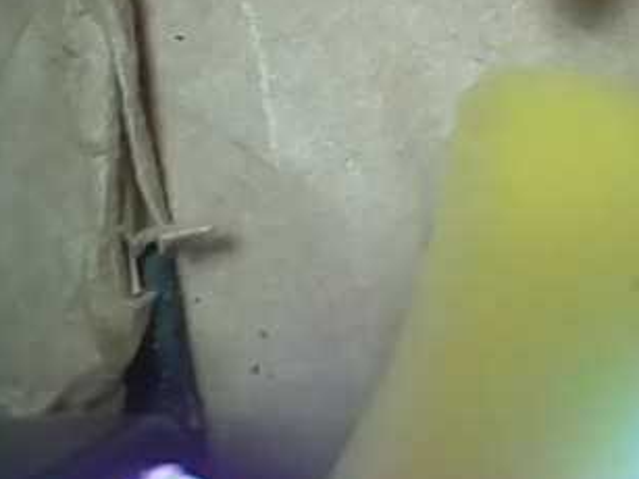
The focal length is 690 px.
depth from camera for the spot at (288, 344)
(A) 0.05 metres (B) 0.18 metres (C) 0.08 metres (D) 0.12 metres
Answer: C
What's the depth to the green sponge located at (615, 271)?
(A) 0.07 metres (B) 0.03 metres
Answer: A
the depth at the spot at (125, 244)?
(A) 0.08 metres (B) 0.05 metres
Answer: A
